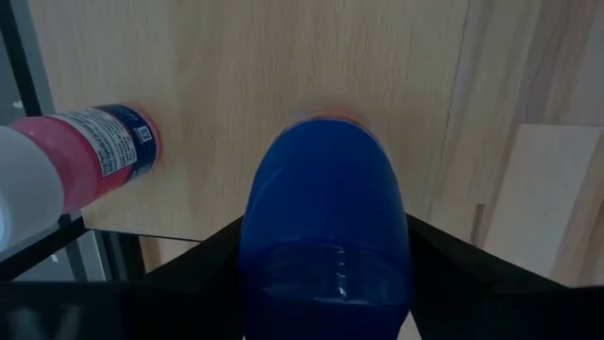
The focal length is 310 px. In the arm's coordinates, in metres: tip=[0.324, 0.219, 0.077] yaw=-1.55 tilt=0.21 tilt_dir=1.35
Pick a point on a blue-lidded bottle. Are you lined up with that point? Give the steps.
Blue-lidded bottle: at (326, 261)
Where the gripper would land: (332, 226)
Gap right in the picture ~ 0.003 m
Gap up in the picture ~ 0.014 m, ignoring height (the point only appears below the landing spot because of the viewpoint)
Picture right, in the arm's axes = (cos(yaw), sin(yaw)) = (cos(-1.55), sin(-1.55)) = (0.021, -1.000)
Picture up, in the arm's axes = (-sin(yaw), cos(yaw)) = (1.000, 0.021)
Move = gap right * picture right + gap up * picture up = 0.003 * (0.021, -1.000) + 0.014 * (1.000, 0.021) = (0.014, -0.003) m
New position = tip + move = (0.324, 0.219) + (0.014, -0.003) = (0.338, 0.216) m
Distance to move = sqrt(0.014**2 + (-0.003)**2) = 0.014 m
Lined up (within 0.02 m)? 0.014 < 0.02, so yes
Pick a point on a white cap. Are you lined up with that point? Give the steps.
White cap: at (30, 179)
Where the gripper would land: (332, 226)
Gap right in the picture ~ -0.089 m
Gap up in the picture ~ 0.023 m
Picture right, in the arm's axes = (cos(yaw), sin(yaw)) = (cos(-1.55), sin(-1.55)) = (0.021, -1.000)
Picture up, in the arm's axes = (-sin(yaw), cos(yaw)) = (1.000, 0.021)
Move = gap right * picture right + gap up * picture up = -0.089 * (0.021, -1.000) + 0.023 * (1.000, 0.021) = (0.021, 0.089) m
New position = tip + move = (0.324, 0.219) + (0.021, 0.089) = (0.345, 0.308) m
Distance to move = sqrt(0.021**2 + 0.089**2) = 0.091 m
Lined up (within 0.02 m)? 0.091 >= 0.02, so no
